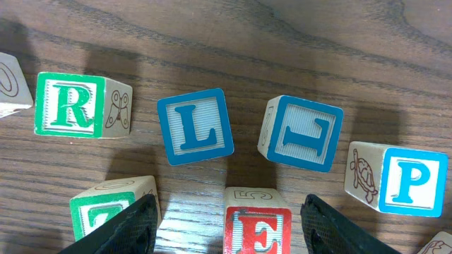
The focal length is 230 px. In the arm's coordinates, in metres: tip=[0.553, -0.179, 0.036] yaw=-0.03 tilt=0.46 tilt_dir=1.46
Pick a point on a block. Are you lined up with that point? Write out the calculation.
Block: at (394, 173)
Going straight down, the gripper lands at: (224, 197)
Offset right in the picture: about 0.077 m
Offset up in the picture: about 0.013 m
Picture right, in the arm's axes = (cos(yaw), sin(yaw)) = (cos(-0.03), sin(-0.03)) = (1.000, -0.030)
Picture up, in the arm's axes = (-sin(yaw), cos(yaw)) = (0.030, 1.000)
Move = offset right * picture right + offset up * picture up = 0.077 * (1.000, -0.030) + 0.013 * (0.030, 1.000) = (0.077, 0.011) m
New position = tip + move = (0.553, -0.179) + (0.077, 0.011) = (0.630, -0.168) m
Length of the move = sqrt(0.077^2 + 0.011^2) = 0.078 m
Lined up (within 0.02 m)? 0.078 >= 0.02, so no
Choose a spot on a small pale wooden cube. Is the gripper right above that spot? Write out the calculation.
Small pale wooden cube: at (16, 101)
Going straight down, the gripper lands at: (224, 197)
Offset right in the picture: about -0.108 m
Offset up in the picture: about 0.046 m
Picture right, in the arm's axes = (cos(yaw), sin(yaw)) = (cos(-0.03), sin(-0.03)) = (1.000, -0.030)
Picture up, in the arm's axes = (-sin(yaw), cos(yaw)) = (0.030, 1.000)
Move = offset right * picture right + offset up * picture up = -0.108 * (1.000, -0.030) + 0.046 * (0.030, 1.000) = (-0.107, 0.049) m
New position = tip + move = (0.553, -0.179) + (-0.107, 0.049) = (0.446, -0.130) m
Length of the move = sqrt((-0.107)^2 + 0.049^2) = 0.118 m
Lined up (within 0.02 m)? 0.118 >= 0.02, so no
